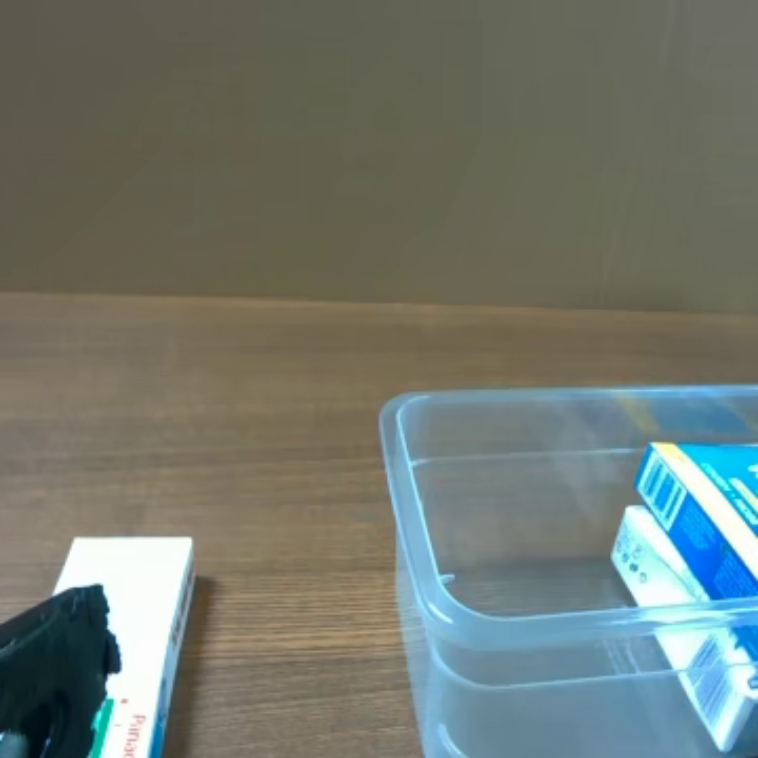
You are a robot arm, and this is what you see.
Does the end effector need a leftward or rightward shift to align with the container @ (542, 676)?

right

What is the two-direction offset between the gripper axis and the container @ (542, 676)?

right: 3.1 cm, down: 10.3 cm

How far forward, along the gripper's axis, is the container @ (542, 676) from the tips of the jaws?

about 7.8 cm

